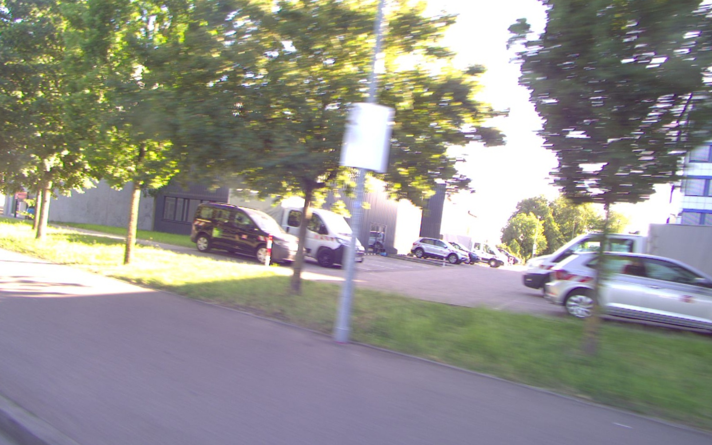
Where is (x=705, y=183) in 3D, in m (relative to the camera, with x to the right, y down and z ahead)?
(33.11, -3.55, 43.11)

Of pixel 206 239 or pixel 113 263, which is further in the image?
pixel 206 239

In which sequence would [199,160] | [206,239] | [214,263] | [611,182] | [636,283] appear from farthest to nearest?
[206,239], [214,263], [636,283], [199,160], [611,182]

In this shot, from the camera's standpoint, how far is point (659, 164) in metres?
4.98

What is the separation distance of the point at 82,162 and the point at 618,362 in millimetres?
12652

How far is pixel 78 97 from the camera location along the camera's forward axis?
31.1 ft

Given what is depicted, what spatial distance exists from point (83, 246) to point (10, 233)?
3.48 meters

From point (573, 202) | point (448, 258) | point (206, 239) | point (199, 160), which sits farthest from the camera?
point (448, 258)

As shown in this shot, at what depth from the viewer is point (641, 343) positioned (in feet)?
21.8

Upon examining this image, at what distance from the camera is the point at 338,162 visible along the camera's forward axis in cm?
629

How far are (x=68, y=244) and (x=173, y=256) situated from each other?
310 centimetres

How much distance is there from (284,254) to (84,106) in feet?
23.2

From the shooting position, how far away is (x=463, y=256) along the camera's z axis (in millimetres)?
32952

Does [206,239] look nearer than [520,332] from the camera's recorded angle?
No

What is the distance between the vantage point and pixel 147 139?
681 centimetres

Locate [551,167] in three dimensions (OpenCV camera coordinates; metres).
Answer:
(2.63, -0.71, 6.07)

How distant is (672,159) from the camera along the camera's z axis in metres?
5.06

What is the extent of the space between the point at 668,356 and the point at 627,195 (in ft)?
8.40

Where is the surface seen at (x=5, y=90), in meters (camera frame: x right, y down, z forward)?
(-8.76, -3.17, 10.82)

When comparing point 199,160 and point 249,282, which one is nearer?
point 199,160

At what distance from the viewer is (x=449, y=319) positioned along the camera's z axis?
7570 millimetres

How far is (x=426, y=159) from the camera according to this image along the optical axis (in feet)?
24.5

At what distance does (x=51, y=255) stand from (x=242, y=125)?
7.60 metres
